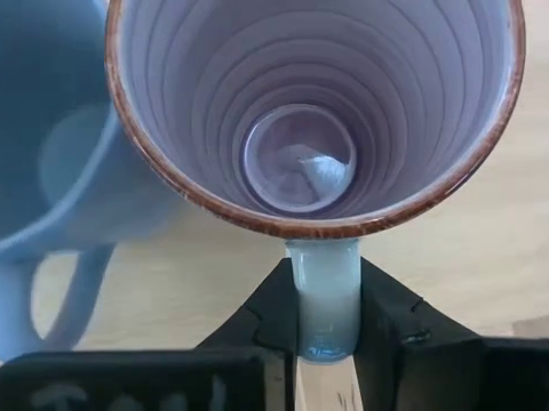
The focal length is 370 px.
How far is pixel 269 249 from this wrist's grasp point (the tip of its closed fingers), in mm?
76

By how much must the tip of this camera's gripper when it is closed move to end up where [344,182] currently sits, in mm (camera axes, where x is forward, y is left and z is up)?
(54, -19, 30)

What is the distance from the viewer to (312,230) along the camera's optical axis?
2.76 inches

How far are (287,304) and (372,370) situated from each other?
2.3 centimetres

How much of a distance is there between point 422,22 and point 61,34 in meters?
0.118

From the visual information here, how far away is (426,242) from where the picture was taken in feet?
0.604

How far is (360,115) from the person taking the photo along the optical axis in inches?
5.84

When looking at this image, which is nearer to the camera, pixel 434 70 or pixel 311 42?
pixel 434 70

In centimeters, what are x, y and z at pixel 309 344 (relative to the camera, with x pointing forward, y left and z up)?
(9.0, -0.8, -3.4)

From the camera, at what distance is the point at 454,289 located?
18.1 cm

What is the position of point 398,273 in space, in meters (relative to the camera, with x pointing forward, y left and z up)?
(0.183, -0.061, -0.034)

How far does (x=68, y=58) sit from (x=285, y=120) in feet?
0.290

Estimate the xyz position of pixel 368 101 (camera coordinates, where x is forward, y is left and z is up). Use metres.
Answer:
(0.140, -0.036, 0.039)

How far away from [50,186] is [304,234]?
159 millimetres

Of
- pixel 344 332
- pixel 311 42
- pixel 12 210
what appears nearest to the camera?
pixel 344 332

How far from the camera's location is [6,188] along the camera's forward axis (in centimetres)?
15.9

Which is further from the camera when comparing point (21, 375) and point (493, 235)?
point (493, 235)

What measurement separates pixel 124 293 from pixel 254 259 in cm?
6.6

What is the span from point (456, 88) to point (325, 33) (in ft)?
0.164

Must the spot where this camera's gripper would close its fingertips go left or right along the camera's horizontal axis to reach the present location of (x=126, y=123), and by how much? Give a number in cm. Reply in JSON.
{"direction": "left", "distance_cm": 4.1}

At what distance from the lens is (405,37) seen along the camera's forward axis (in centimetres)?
11.1

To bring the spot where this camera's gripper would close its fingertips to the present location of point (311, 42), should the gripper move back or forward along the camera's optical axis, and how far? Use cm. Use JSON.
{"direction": "forward", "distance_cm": 2.1}

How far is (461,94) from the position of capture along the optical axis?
9.4cm

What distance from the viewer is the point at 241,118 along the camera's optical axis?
0.148 m

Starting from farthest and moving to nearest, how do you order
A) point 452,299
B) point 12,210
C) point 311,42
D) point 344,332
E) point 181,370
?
point 452,299, point 12,210, point 311,42, point 344,332, point 181,370

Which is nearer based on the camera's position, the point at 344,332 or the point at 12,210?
the point at 344,332

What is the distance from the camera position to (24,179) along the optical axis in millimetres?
170
